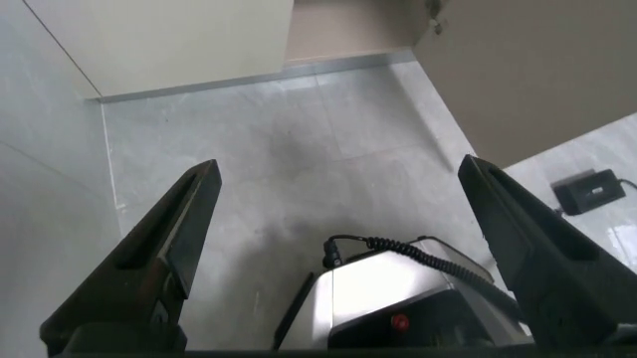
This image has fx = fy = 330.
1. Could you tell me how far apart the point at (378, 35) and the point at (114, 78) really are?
633 millimetres.
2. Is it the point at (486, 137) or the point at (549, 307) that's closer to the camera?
The point at (549, 307).
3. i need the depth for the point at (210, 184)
139 millimetres.
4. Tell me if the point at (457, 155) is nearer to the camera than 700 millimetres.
No.
